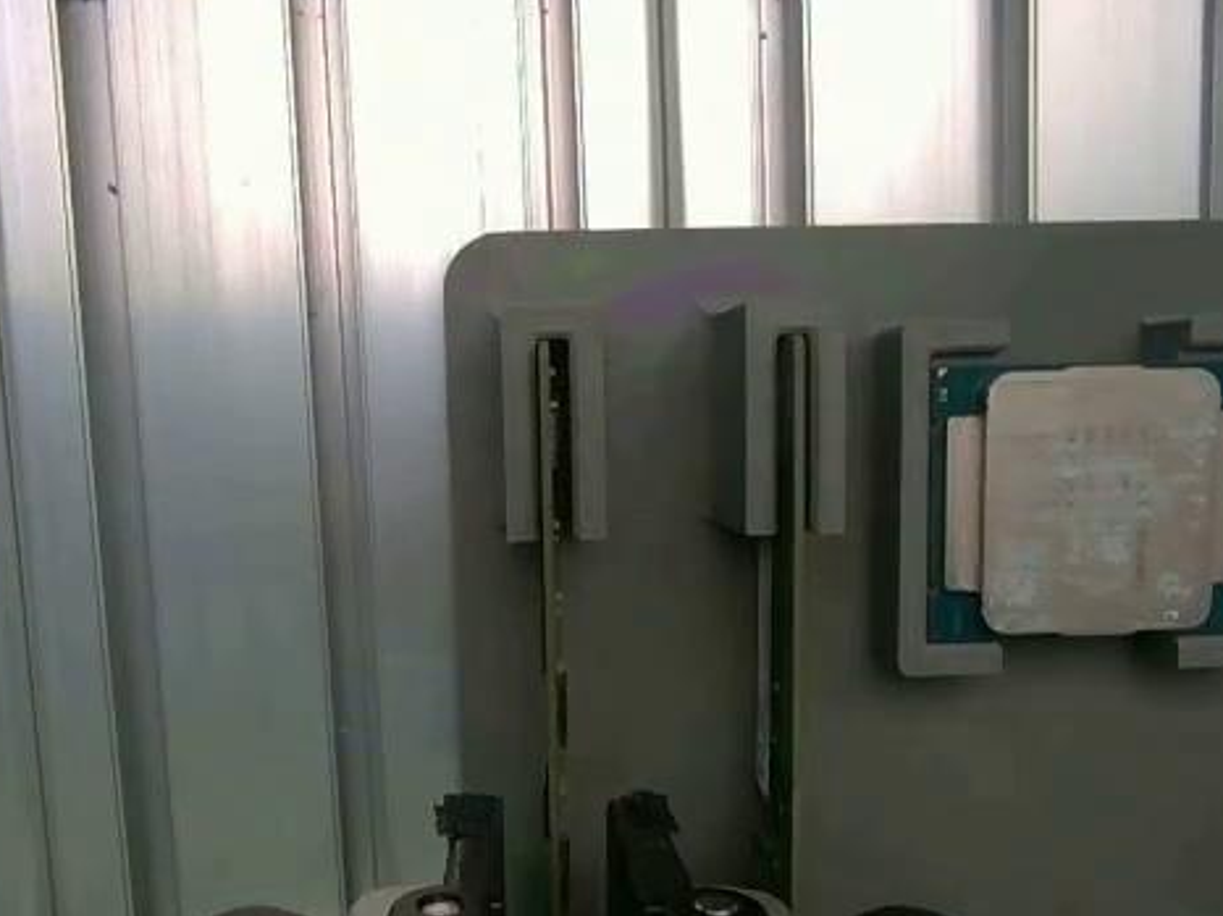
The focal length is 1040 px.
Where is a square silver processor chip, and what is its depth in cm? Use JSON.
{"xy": [1103, 473], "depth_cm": 16.5}
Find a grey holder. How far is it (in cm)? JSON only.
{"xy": [526, 324], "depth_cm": 15.4}
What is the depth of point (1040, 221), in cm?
18.1
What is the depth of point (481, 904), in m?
0.110
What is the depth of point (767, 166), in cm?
18.1
